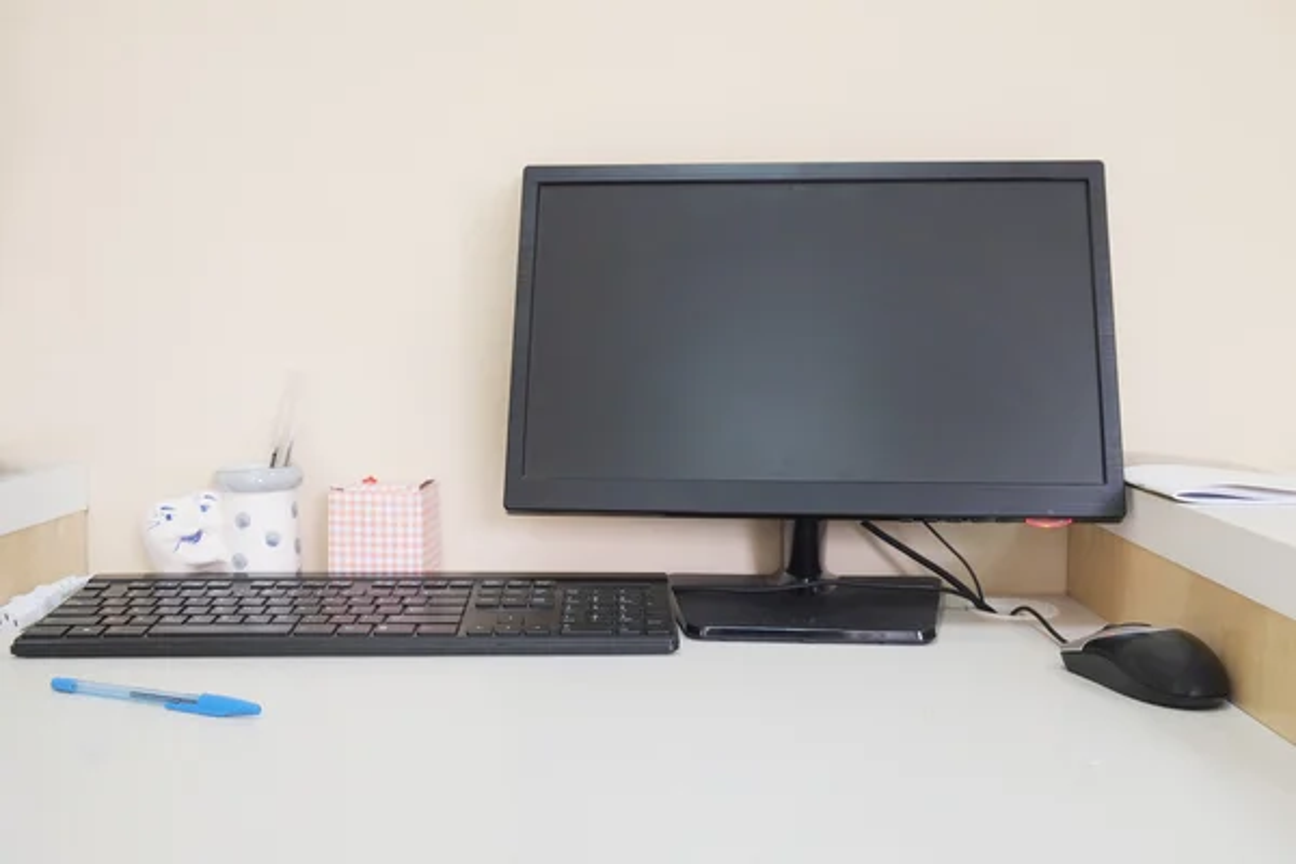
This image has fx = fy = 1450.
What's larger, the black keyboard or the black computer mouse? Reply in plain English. The black keyboard is larger.
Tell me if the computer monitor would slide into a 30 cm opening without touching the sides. nope
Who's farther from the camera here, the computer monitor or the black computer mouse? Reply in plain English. The computer monitor is the farther one.
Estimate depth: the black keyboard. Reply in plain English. The depth is 100.3 cm.
